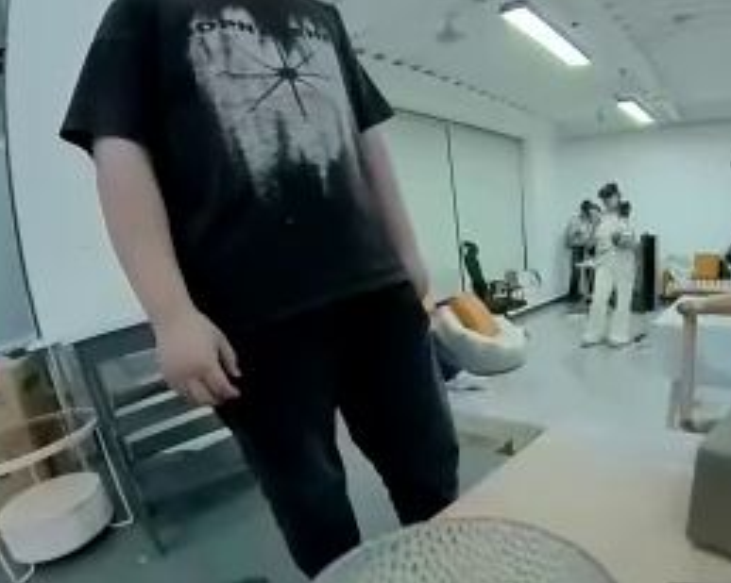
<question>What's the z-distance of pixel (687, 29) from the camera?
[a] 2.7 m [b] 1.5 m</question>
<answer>a</answer>
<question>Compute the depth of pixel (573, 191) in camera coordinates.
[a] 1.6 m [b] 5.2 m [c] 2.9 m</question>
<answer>b</answer>
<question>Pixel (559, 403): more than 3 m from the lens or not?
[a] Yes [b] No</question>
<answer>b</answer>
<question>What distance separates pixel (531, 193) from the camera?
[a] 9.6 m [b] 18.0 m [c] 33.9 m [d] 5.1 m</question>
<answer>d</answer>
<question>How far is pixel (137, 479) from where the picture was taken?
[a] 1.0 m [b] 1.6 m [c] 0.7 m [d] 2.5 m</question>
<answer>b</answer>
